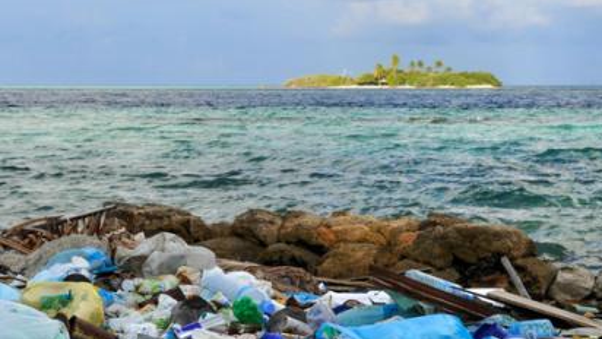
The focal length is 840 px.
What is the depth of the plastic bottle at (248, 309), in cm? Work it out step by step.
Edges: (232, 311), (262, 311)
True size: about 18.4 cm
Size in pixels = 262 - 232 = 30 px
Depth = focal length * true size / size in pixels = 840 * 18.4 / 30 = 515.2 cm
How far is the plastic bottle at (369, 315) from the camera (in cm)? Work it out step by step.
Edges: (334, 319), (397, 310)
True size: about 40.5 cm
Size in pixels = sqrt((397 - 334)^2 + (319 - 310)^2) = 64 px
Depth = focal length * true size / size in pixels = 840 * 40.5 / 64 = 531.6 cm
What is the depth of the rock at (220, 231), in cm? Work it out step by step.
Edges: (209, 230), (231, 228)
True size: about 26.1 cm
Size in pixels = sqrt((231 - 209)^2 + (230 - 228)^2) = 22 px
Depth = focal length * true size / size in pixels = 840 * 26.1 / 22 = 996.5 cm
